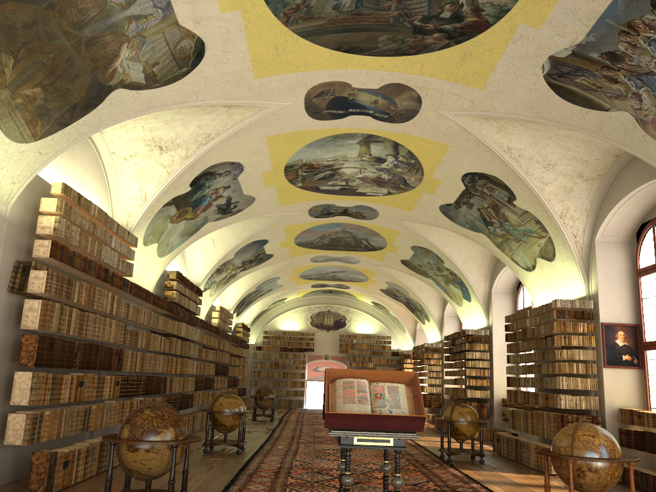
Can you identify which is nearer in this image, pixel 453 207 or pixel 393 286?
pixel 453 207

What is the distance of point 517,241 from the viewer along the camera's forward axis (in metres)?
15.5

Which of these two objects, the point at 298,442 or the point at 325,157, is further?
the point at 298,442

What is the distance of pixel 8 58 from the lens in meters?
7.08

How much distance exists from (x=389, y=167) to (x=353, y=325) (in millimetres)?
24203

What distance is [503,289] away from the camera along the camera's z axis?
20858mm

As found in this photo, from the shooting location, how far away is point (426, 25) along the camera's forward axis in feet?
30.0

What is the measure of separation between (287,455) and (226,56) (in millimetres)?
9001

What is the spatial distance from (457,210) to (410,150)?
339 cm

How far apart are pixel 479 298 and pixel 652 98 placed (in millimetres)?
13125

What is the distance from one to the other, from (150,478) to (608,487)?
19.6 feet

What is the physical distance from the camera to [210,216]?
16361mm

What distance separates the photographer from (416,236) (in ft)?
66.9

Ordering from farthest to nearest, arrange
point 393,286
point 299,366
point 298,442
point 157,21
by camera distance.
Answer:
point 299,366 → point 393,286 → point 298,442 → point 157,21

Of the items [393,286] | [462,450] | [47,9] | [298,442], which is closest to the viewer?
[47,9]

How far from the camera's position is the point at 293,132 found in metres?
13.1

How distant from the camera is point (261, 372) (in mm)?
36723

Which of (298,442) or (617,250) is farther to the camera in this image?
(298,442)

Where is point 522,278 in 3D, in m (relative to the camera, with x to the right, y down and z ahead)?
(5.70, 0.62, 16.66)

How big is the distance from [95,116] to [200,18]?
240 centimetres

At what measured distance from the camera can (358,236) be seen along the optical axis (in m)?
22.6

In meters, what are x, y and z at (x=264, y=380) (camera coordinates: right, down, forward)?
(-4.11, 7.93, 36.65)

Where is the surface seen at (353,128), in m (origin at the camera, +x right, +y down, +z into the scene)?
(0.60, -2.96, 13.06)
